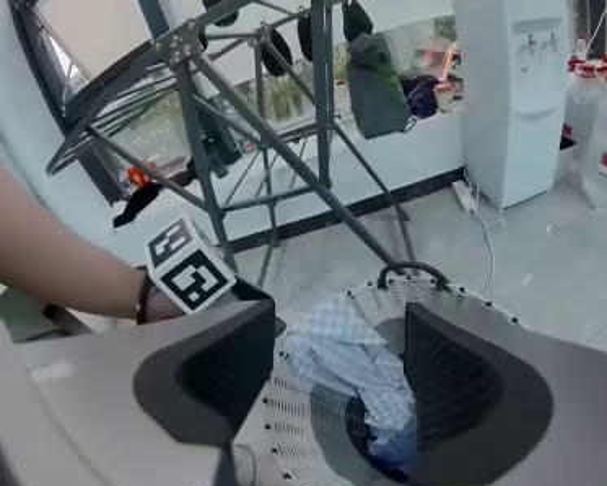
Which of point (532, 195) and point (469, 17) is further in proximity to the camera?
point (532, 195)

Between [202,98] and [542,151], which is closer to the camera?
[542,151]

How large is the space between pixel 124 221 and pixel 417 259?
4.858ft

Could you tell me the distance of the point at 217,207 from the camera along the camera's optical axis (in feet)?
1.776

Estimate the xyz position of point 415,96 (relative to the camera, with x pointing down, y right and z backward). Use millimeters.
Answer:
(-638, 493, -886)

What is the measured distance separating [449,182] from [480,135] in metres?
0.318

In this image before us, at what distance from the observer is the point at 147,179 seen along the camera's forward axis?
54.26 inches

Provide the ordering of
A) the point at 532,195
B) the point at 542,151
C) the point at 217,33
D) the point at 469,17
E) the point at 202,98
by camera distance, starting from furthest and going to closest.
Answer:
1. the point at 202,98
2. the point at 532,195
3. the point at 542,151
4. the point at 469,17
5. the point at 217,33

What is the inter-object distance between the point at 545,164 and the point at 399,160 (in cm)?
61.9

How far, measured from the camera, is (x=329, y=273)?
101.0 cm

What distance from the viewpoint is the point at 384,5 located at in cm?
74.5

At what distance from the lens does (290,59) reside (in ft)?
3.084

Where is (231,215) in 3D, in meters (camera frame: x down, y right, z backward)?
(-0.124, -0.343, -1.173)

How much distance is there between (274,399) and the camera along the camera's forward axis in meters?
0.402

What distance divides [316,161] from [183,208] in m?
0.694

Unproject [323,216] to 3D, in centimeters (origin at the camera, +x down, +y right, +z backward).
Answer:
(-12.3, 9.2, -117.5)

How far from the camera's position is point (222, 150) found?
1.192 meters

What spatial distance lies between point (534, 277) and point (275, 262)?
1.031m

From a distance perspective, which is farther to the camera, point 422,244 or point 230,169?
point 230,169

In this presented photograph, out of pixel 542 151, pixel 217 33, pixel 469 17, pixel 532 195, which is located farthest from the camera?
pixel 532 195

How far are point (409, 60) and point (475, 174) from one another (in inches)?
29.55

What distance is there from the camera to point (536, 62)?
40.8 cm

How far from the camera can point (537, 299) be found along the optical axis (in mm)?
573
